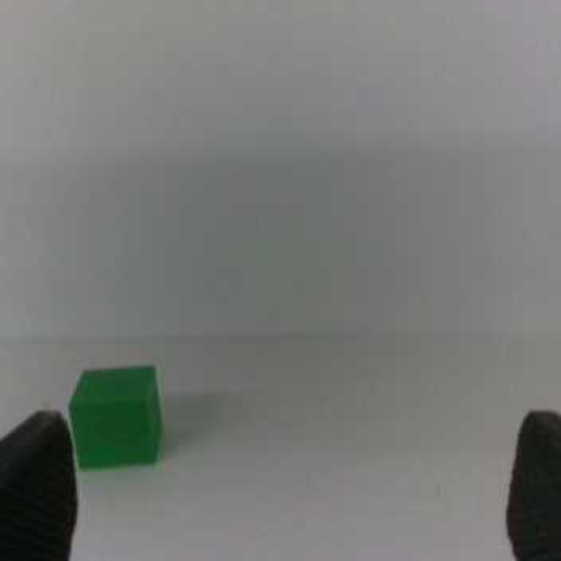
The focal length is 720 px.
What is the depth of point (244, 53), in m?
0.58
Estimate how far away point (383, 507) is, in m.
0.43
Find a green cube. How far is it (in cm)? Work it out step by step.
Location: (115, 416)
Endpoints: (111, 369), (119, 468)
Span in the image = √((119 - 111)² + (468 - 369)²) = 99 px
Real span ≈ 6.7 cm
Distance from the camera = focal length × real span / span in the image = 720 × 6.7 / 99 = 48.7 cm
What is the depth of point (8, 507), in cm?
9.1
